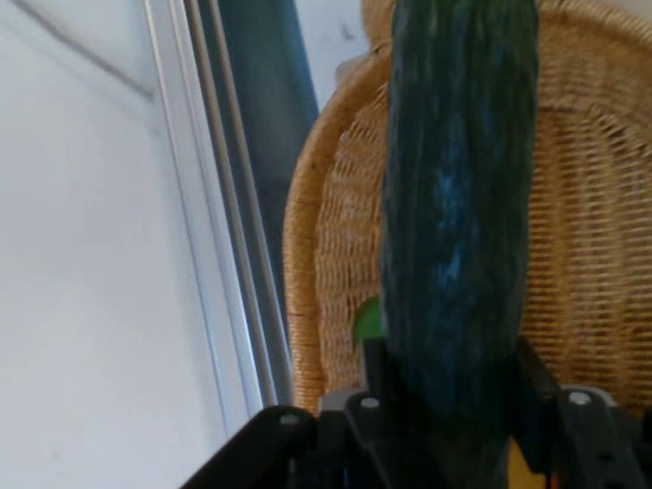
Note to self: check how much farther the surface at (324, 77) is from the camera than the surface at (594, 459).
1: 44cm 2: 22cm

1

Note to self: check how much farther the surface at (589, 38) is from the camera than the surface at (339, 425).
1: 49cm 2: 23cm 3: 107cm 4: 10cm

2

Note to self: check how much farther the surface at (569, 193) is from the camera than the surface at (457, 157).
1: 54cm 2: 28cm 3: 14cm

2

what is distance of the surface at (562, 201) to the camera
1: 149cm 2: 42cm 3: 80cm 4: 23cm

2

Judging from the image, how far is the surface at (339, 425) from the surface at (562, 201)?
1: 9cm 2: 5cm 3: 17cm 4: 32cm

4

